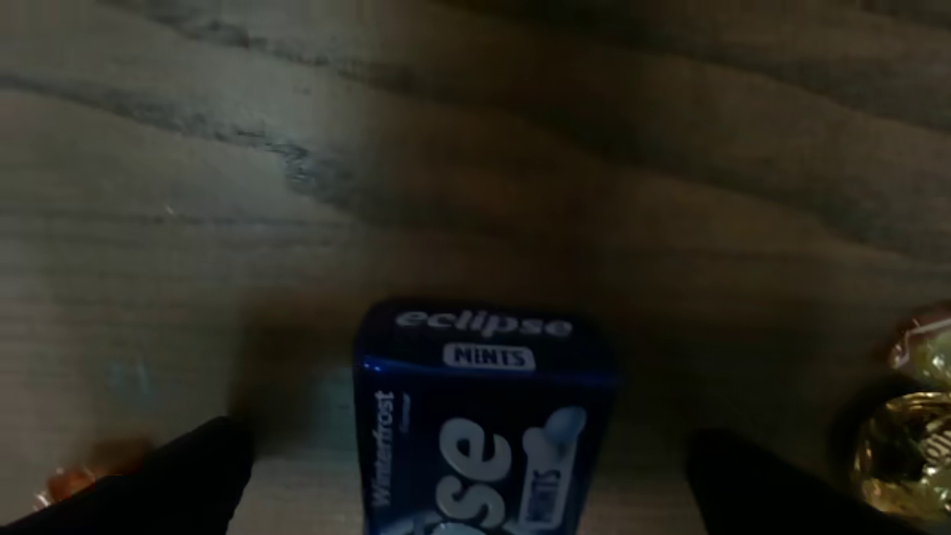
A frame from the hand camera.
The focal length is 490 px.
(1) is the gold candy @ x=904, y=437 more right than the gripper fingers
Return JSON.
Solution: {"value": true}
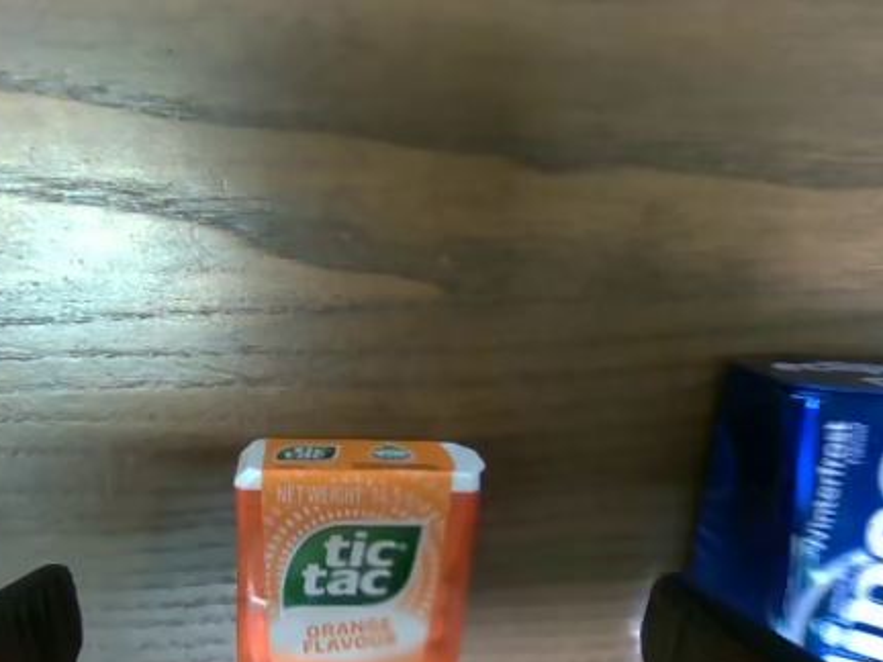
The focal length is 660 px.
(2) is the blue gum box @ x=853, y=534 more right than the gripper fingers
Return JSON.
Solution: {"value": true}
